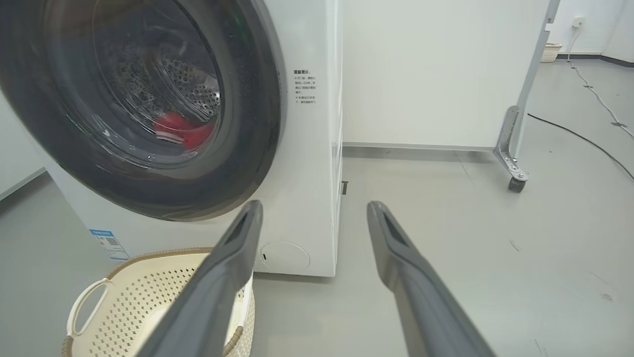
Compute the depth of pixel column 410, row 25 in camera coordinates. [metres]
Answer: 0.810 m.
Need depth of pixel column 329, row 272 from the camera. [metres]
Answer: 0.565 m.
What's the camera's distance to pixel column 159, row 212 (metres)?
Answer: 0.458 m.
